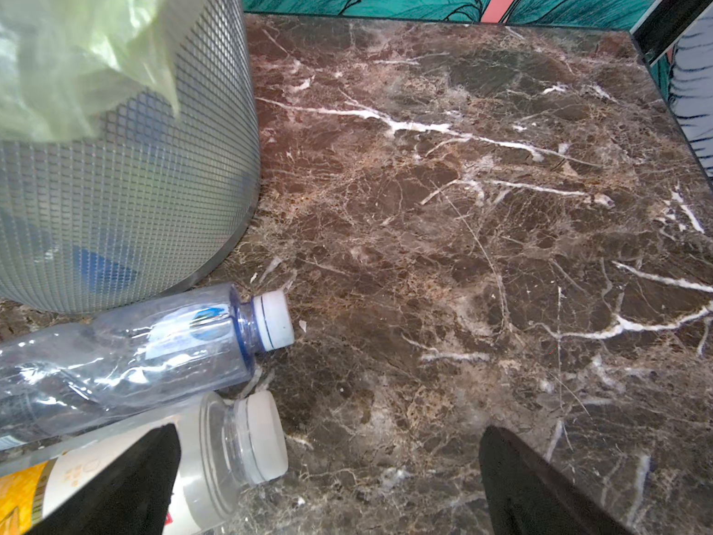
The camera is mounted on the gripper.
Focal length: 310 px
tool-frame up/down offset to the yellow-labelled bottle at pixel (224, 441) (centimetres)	down: 4.6
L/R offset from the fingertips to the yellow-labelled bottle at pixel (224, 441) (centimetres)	left: 4.6
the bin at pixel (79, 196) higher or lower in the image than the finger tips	higher
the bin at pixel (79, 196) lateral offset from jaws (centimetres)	left: 9.6
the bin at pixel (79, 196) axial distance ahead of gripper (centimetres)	6.0
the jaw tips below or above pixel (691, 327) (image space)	below
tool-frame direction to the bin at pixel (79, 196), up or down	up
